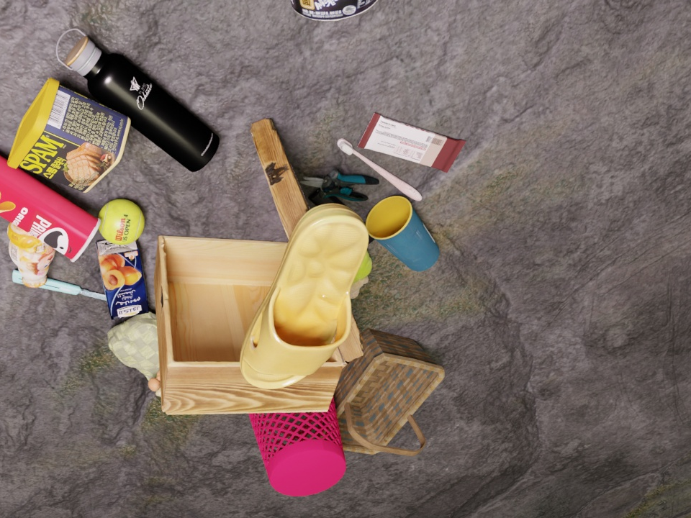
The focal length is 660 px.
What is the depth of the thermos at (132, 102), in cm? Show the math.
Edges: (69, 49), (213, 157)
Real span across the line of sight ≈ 22.6 cm
Span in pixels = √((213 - 69)² + (157 - 49)²) = 180 px
Distance = focal length × real span / span in pixels = 660 × 22.6 / 180 = 82.9 cm
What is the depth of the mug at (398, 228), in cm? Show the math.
Edges: (380, 200), (425, 270)
Real span across the line of sight ≈ 13.0 cm
Span in pixels = √((425 - 380)² + (270 - 200)²) = 83 px
Distance = focal length × real span / span in pixels = 660 × 13.0 / 83 = 103.4 cm
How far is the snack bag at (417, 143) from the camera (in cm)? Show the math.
Edges: (366, 129), (456, 158)
Real span across the line of sight ≈ 13.8 cm
Span in pixels = √((456 - 366)² + (158 - 129)²) = 95 px
Distance = focal length × real span / span in pixels = 660 × 13.8 / 95 = 95.9 cm
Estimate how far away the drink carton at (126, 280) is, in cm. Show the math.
Edges: (106, 240), (119, 318)
Real span across the line of sight ≈ 12.1 cm
Span in pixels = √((119 - 106)² + (318 - 240)²) = 79 px
Distance = focal length × real span / span in pixels = 660 × 12.1 / 79 = 101.1 cm
